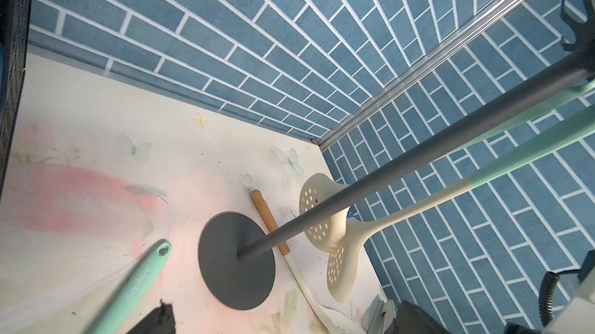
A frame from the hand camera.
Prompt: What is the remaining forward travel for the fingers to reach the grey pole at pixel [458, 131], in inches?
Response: Still 5.5 inches.

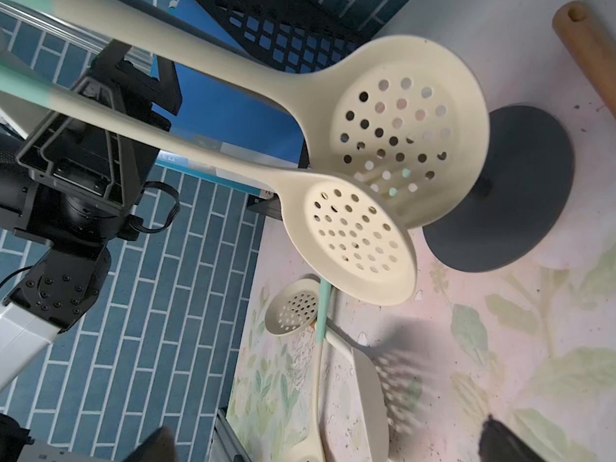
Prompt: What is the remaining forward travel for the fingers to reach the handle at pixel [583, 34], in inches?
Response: Still 8.3 inches.

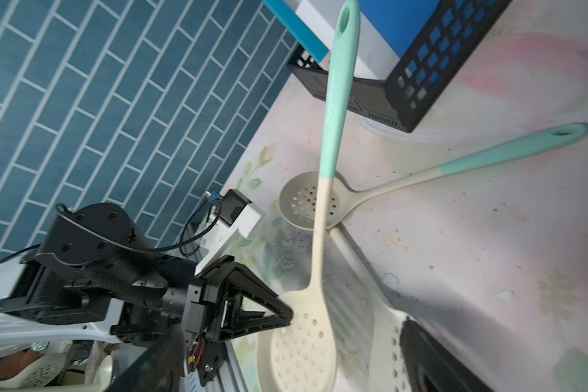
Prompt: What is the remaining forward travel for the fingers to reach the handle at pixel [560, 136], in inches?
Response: Still 6.3 inches.

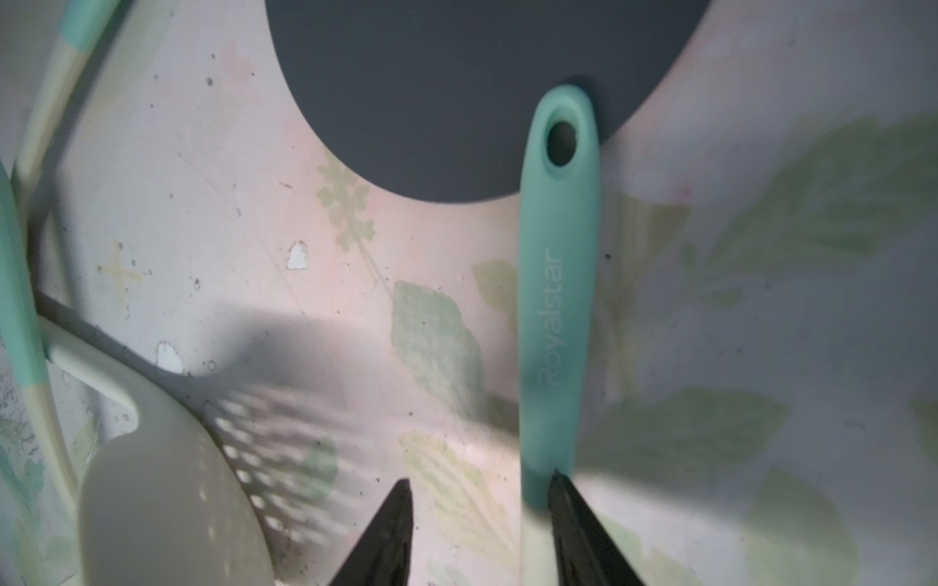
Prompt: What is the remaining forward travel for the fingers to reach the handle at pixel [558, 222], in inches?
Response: Still 0.7 inches.

